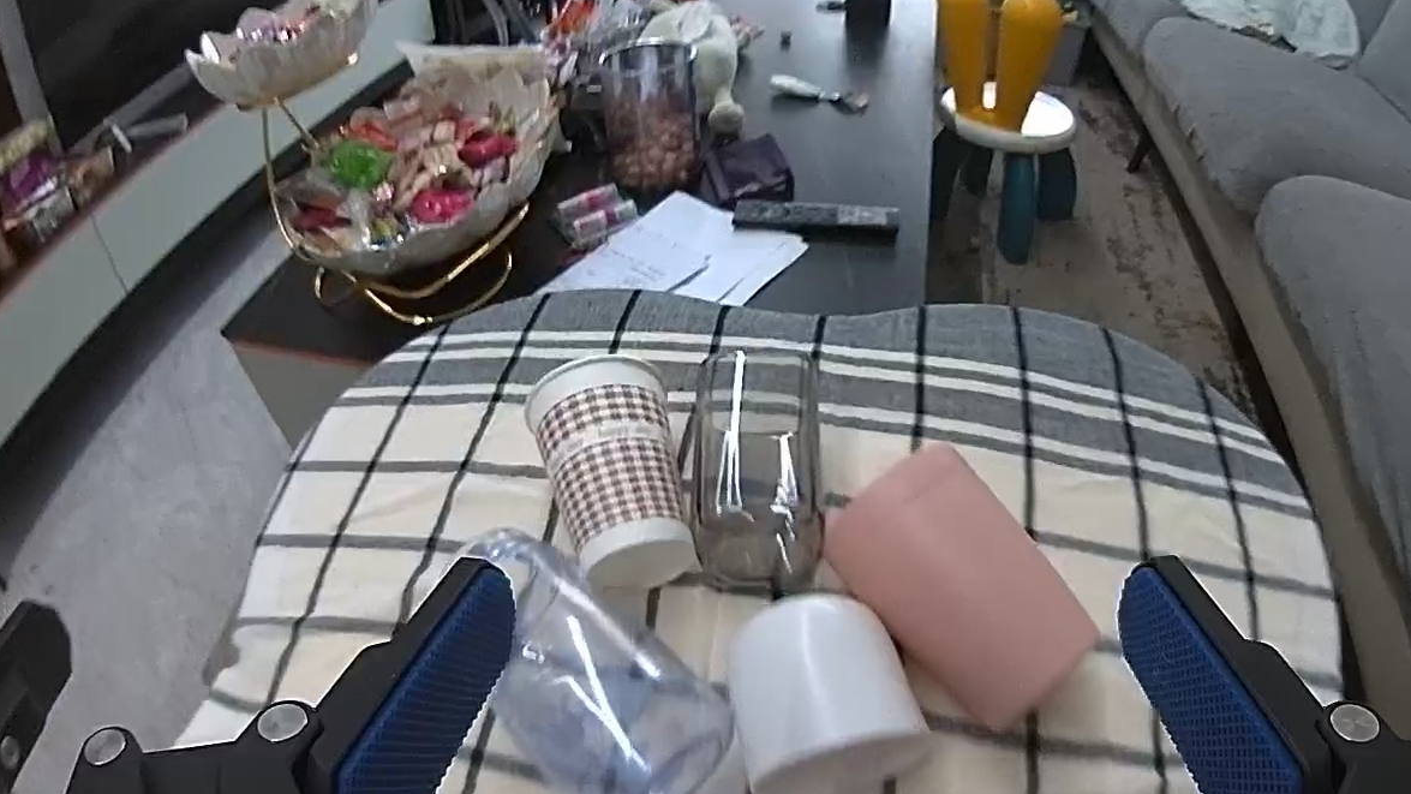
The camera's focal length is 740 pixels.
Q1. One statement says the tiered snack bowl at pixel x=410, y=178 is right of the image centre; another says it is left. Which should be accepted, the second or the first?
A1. the second

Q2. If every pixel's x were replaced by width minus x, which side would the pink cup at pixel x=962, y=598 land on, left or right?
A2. left

